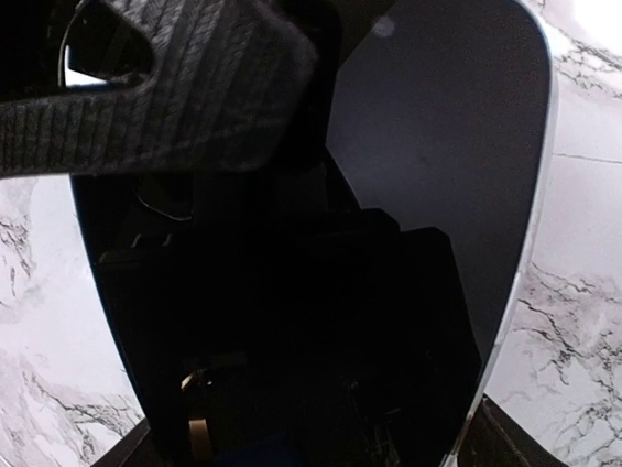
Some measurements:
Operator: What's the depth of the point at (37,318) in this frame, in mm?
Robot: 129 mm
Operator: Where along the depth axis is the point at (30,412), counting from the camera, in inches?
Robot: 5.0 in
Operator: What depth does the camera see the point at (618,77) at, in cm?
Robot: 11.4 cm
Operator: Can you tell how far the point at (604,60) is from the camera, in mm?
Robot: 115 mm
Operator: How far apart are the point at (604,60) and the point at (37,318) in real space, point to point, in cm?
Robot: 26.4 cm
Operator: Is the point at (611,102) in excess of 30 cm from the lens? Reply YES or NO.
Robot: NO
